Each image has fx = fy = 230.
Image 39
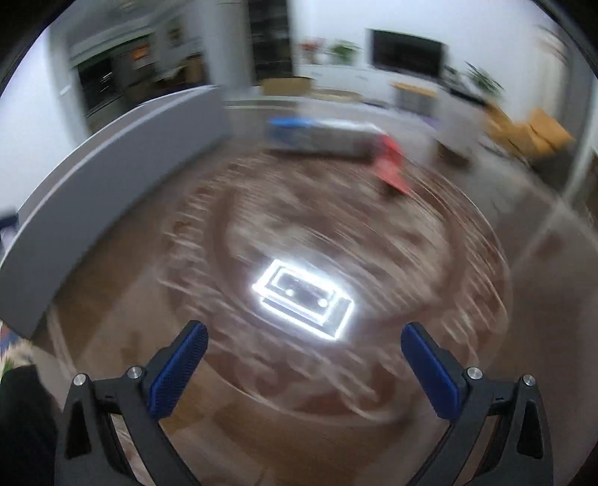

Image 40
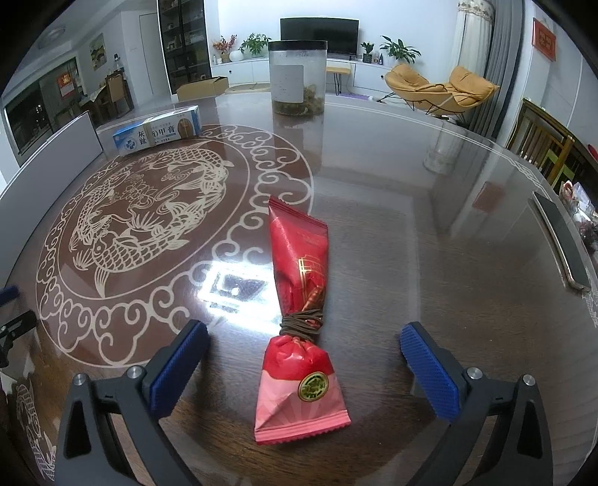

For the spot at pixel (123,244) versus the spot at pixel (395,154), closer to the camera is the spot at pixel (123,244).
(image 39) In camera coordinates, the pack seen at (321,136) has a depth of 284 millimetres.
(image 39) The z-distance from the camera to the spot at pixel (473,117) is 221 millimetres.
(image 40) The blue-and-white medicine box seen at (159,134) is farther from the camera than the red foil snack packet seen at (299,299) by 142 millimetres.
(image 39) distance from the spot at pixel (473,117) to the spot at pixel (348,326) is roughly 344 millimetres
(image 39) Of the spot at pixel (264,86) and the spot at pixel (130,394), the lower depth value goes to the spot at pixel (130,394).
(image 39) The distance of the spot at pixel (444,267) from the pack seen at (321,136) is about 228 millimetres.
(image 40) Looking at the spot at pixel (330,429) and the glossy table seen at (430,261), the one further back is the glossy table seen at (430,261).
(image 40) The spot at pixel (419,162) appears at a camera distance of 220 millimetres.
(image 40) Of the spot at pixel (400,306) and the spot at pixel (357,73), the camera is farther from the spot at pixel (357,73).
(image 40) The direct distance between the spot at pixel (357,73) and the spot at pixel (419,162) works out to 2558 millimetres.
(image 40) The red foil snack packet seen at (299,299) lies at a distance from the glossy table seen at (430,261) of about 98 millimetres.
